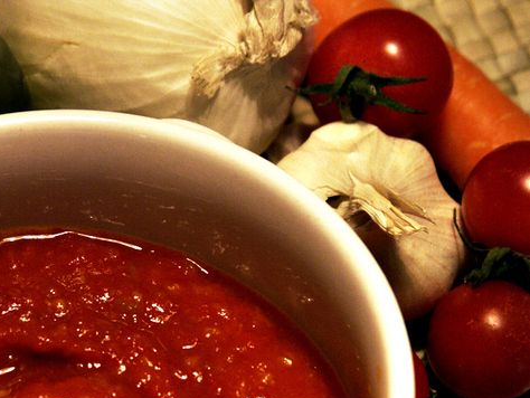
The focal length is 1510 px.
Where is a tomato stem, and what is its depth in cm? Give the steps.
Location: (360, 92)
Edges: (297, 91), (423, 81)
Size in the image = sqrt((423 - 297)^2 + (91 - 81)^2) = 126 px
Physical size: about 2.7 cm
Depth = focal length * physical size / size in the image = 1510 * 2.7 / 126 = 32.4 cm
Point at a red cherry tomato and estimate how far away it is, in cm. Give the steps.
Location: (387, 59)
Edges: (315, 49), (452, 83)
Size in the image = sqrt((452 - 315)^2 + (83 - 49)^2) = 141 px
Physical size: about 3.1 cm
Depth = focal length * physical size / size in the image = 1510 * 3.1 / 141 = 33.2 cm
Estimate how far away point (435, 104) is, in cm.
33.7
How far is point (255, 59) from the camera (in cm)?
31.1
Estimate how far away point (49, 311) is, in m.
0.265
